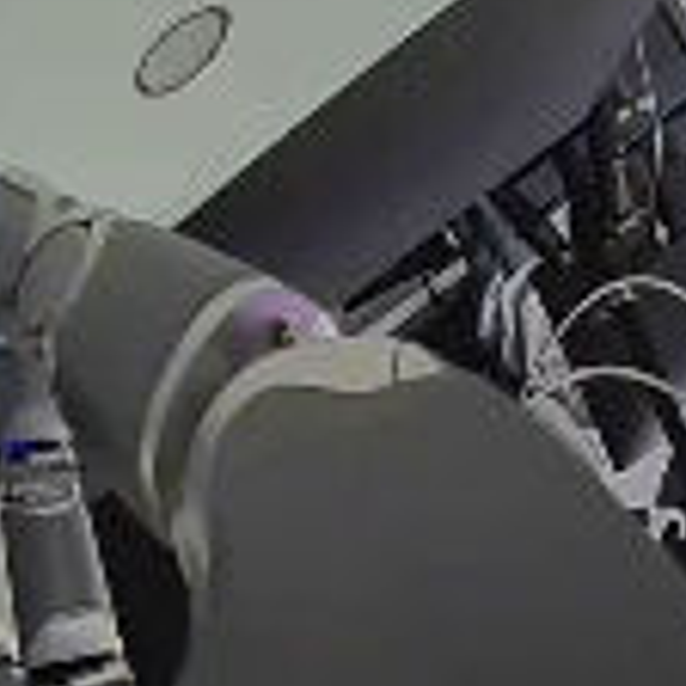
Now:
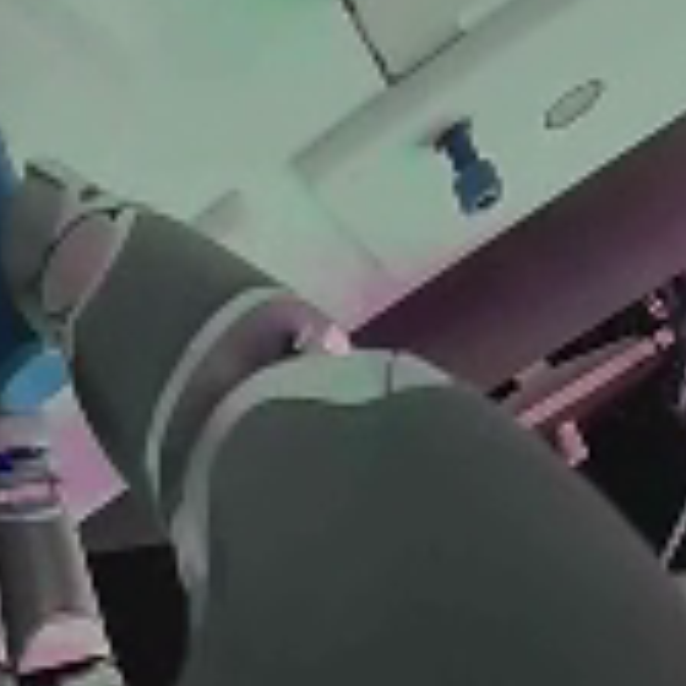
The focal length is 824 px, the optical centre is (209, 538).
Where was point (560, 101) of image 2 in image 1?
[160, 41]
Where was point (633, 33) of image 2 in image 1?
out of view
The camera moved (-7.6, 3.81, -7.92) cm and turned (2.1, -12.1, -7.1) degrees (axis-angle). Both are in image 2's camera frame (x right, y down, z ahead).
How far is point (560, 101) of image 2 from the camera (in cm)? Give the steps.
Same point in image 1: (160, 41)
Lens distortion: too large to triangulate
Depth ≈ 22.3 cm
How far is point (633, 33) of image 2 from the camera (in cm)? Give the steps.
Same point in image 1: out of view, so can't triangulate
Depth ≈ 20.7 cm
